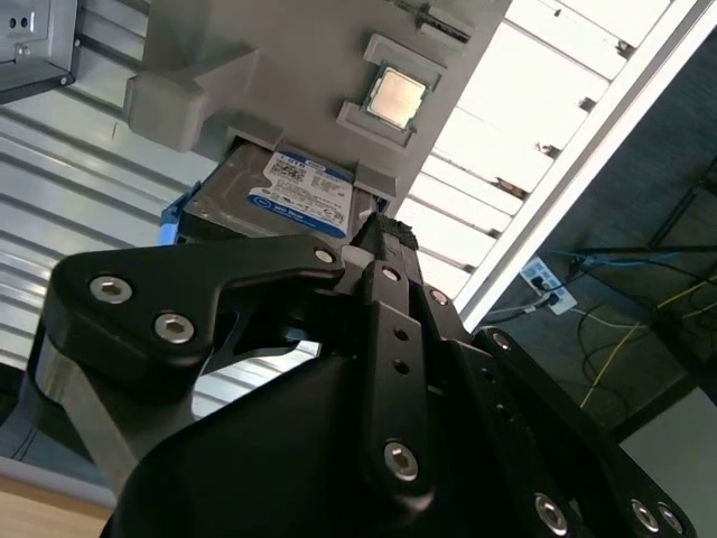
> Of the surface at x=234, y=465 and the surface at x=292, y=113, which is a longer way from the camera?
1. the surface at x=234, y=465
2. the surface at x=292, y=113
2
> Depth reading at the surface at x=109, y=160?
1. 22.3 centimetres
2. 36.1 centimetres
2
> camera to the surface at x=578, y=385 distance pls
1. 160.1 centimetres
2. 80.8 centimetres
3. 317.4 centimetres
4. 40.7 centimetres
1
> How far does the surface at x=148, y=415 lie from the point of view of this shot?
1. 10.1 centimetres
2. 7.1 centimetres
2
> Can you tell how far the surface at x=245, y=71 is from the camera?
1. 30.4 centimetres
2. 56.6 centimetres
1
